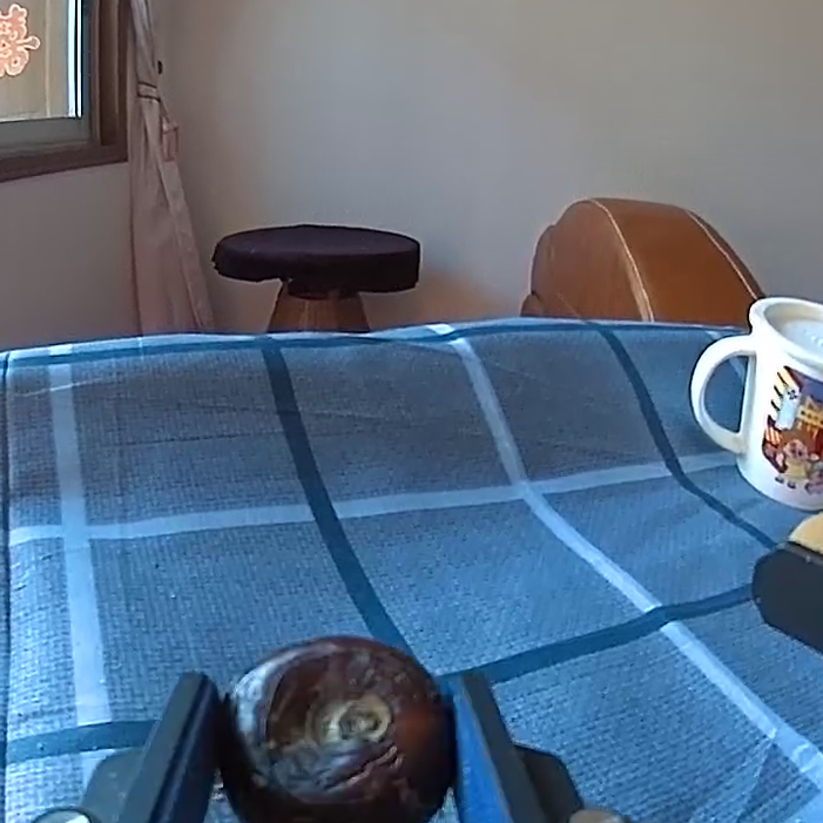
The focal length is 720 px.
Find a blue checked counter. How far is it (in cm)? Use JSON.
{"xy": [139, 527], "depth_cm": 28.8}
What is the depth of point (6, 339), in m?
1.647
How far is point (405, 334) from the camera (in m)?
0.378
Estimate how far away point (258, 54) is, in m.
2.063
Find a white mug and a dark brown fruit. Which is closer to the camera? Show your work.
White mug: pixel (807, 409), depth ≈ 31.1 cm
Dark brown fruit: pixel (339, 763), depth ≈ 10.4 cm
Depths: 10.4 < 31.1
Closer to the camera: dark brown fruit
